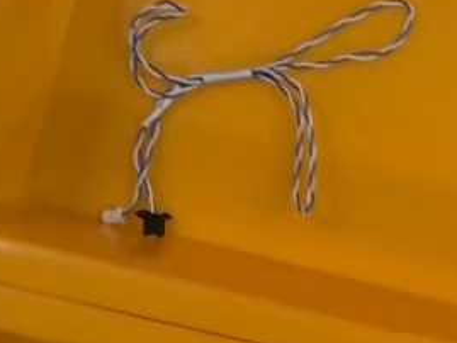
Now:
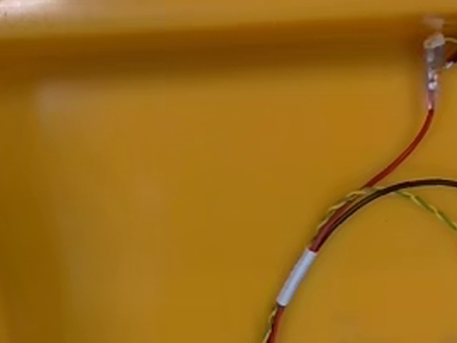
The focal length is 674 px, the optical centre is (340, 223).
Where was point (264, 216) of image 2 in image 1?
out of view
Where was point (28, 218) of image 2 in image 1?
out of view
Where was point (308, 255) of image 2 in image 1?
out of view
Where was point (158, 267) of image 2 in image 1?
out of view
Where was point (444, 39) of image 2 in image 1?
out of view
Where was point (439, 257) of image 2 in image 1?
out of view
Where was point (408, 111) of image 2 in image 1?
out of view
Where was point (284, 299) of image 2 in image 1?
out of view
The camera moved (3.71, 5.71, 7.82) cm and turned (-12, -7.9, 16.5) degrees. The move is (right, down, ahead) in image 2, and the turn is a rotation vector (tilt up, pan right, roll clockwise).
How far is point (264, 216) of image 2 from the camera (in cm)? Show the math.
Match in image 1: out of view, so can't triangulate
Estimated depth ≈ 23.6 cm
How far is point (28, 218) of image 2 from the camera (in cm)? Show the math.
Match in image 1: out of view, so can't triangulate
Estimated depth ≈ 23.7 cm
